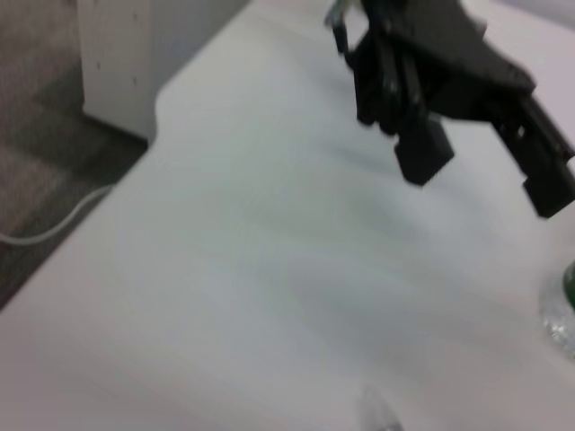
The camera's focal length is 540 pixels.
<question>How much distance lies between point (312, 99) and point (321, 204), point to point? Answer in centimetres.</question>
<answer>11.3 centimetres.</answer>
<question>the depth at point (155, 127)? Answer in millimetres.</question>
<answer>360 millimetres.</answer>
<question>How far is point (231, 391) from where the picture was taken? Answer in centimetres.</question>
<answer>24.9 centimetres.</answer>
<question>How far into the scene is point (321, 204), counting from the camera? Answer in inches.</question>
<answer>13.6 inches.</answer>
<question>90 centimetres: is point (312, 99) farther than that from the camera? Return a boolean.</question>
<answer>False</answer>
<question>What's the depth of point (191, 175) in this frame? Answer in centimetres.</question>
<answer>33.6 centimetres.</answer>
